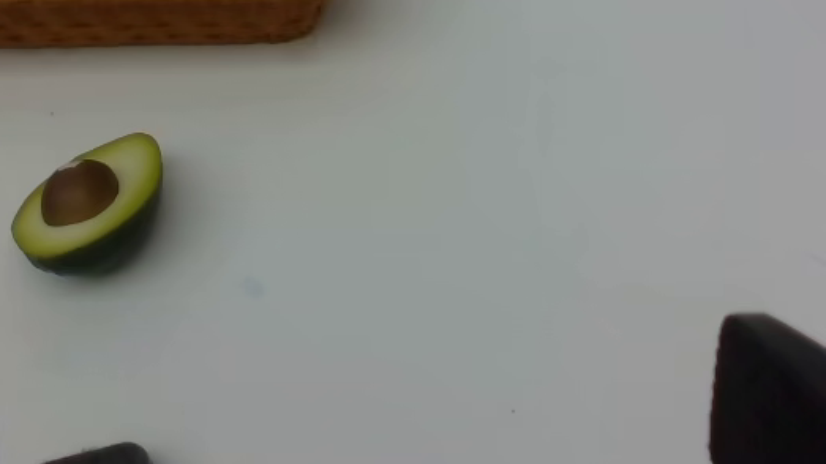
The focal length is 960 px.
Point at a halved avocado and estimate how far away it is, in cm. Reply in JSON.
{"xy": [92, 204], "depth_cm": 43.8}
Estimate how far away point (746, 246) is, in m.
0.451
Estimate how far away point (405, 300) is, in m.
0.439
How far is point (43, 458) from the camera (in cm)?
39.8
